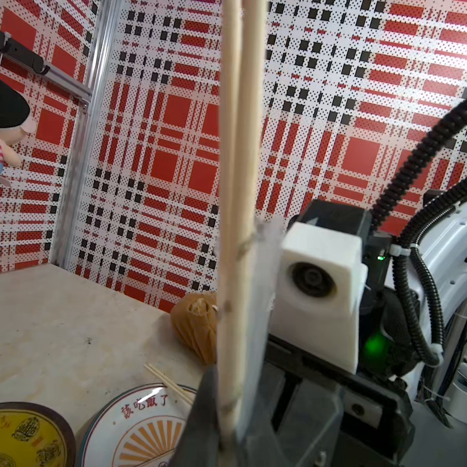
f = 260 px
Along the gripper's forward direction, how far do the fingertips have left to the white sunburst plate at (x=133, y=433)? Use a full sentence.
The fingertips would draw level with the white sunburst plate at (x=133, y=433) after a forward move of 5 inches.
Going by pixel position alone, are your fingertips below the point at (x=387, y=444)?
No.
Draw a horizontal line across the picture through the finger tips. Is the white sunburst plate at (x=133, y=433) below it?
Yes.
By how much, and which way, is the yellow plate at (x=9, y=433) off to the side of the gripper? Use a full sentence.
With respect to the gripper tips, the lateral displacement of the yellow plate at (x=9, y=433) is 9 inches to the left.
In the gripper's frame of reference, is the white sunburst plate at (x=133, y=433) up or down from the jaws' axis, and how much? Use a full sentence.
The gripper-frame vertical offset from the gripper line to the white sunburst plate at (x=133, y=433) comes out to 10 inches down.
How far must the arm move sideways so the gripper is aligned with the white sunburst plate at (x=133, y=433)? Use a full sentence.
The sideways correction needed to align the end effector with the white sunburst plate at (x=133, y=433) is 4 inches to the left.
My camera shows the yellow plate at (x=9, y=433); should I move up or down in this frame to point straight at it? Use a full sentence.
In image space, the end effector points at the yellow plate at (x=9, y=433) after moving down.
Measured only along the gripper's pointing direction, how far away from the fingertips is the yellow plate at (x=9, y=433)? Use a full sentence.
The forward offset of the yellow plate at (x=9, y=433) from the gripper's fingertips along the gripper's pointing direction is 4 inches.
